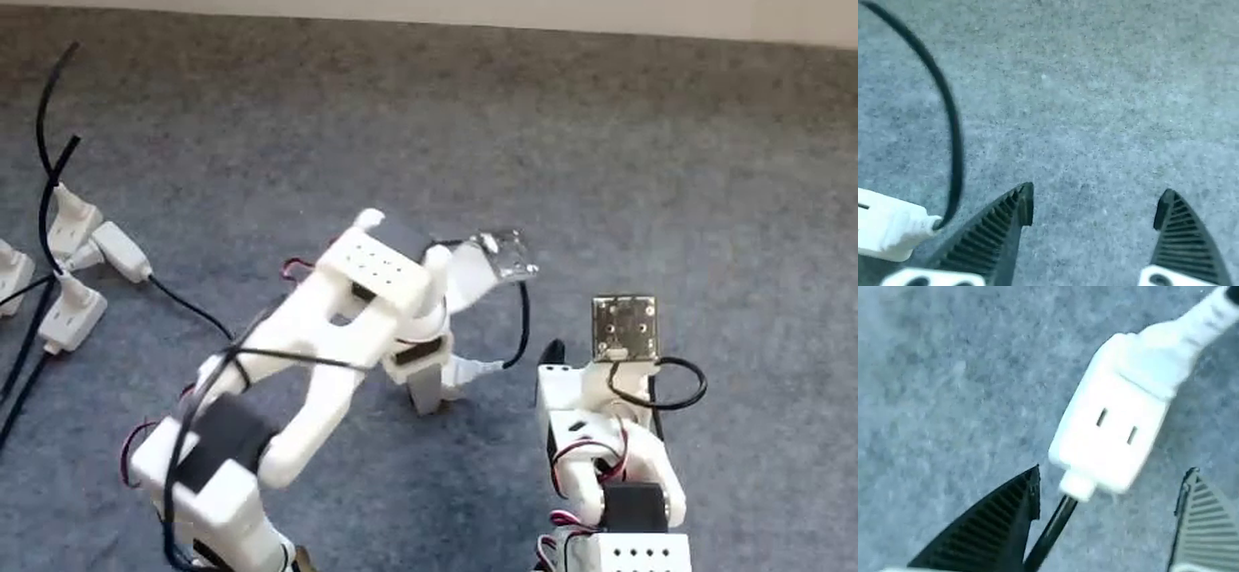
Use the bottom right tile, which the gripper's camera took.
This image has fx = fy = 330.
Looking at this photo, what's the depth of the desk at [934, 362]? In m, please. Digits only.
0.128
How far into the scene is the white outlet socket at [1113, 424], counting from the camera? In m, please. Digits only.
0.111
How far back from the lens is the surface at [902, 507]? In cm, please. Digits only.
16.0
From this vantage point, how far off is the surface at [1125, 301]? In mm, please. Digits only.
118
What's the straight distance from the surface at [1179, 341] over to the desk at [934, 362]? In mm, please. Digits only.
88
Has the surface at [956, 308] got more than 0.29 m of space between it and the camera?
no
